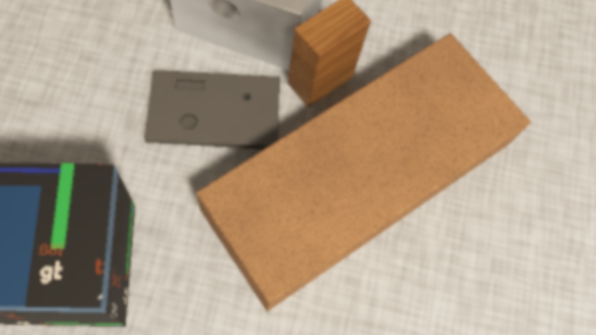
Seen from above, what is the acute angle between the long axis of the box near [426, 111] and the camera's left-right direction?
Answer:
35°
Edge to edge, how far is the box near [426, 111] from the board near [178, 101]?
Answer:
0.2 in
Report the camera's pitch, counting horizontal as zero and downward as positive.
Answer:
71°
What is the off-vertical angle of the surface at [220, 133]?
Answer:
88°
